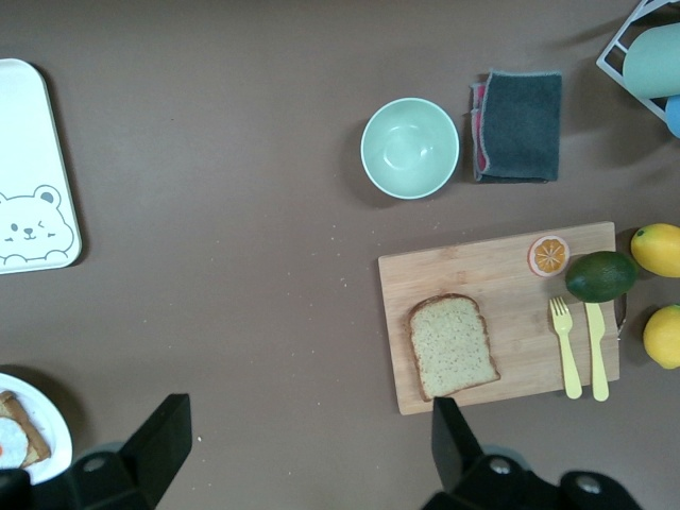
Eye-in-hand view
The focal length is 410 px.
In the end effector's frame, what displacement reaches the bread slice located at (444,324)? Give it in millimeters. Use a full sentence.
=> You'd move 153 mm to the right, 78 mm down and 387 mm forward.
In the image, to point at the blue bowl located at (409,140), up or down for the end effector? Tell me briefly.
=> The answer is up.
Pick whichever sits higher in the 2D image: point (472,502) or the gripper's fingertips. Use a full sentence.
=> The gripper's fingertips are higher in the 2D image.
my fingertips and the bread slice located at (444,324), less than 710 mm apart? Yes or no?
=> Yes
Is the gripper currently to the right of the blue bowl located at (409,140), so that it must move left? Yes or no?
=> No
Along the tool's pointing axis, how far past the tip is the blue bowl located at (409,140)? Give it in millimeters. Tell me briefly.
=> About 388 mm along the axis.
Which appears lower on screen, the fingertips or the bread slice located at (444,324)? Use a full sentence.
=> In the shot, the fingertips appear lower than the bread slice located at (444,324).
